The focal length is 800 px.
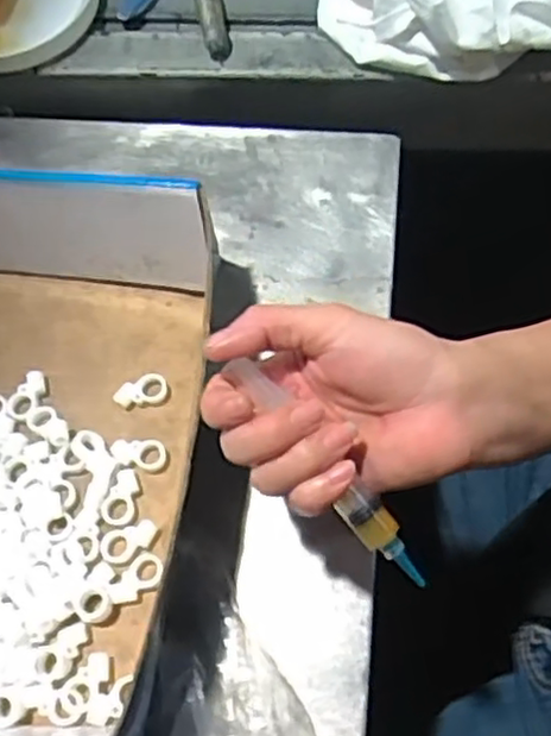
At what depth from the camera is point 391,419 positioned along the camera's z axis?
340 millimetres

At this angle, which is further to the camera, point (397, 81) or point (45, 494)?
point (397, 81)

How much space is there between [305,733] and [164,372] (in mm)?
214

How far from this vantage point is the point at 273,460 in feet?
1.107

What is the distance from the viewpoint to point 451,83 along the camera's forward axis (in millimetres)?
531

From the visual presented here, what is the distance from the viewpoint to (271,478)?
0.343 metres

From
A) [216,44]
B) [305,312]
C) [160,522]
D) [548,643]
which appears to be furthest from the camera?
[216,44]

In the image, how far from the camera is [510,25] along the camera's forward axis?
1.605 ft

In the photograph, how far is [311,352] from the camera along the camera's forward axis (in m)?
0.347

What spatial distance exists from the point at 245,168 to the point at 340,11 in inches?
4.93

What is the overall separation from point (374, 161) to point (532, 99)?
0.383 feet

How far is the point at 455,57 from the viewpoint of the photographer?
516mm

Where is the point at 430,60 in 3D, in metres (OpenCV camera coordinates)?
(0.102, -0.202, 0.517)

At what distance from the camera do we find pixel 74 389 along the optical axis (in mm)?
489

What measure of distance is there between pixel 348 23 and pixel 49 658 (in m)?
0.433

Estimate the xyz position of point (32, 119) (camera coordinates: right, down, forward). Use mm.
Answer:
(-175, -180, 589)

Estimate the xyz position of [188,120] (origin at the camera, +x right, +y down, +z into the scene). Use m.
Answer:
(-0.062, -0.177, 0.575)

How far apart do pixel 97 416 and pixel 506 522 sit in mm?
294

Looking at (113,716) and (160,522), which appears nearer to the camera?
(113,716)

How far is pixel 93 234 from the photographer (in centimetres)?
49.1

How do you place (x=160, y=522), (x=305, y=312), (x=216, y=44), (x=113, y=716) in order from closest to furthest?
(x=305, y=312)
(x=113, y=716)
(x=160, y=522)
(x=216, y=44)

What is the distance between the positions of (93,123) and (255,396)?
31.3 centimetres

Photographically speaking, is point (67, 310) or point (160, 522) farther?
point (67, 310)
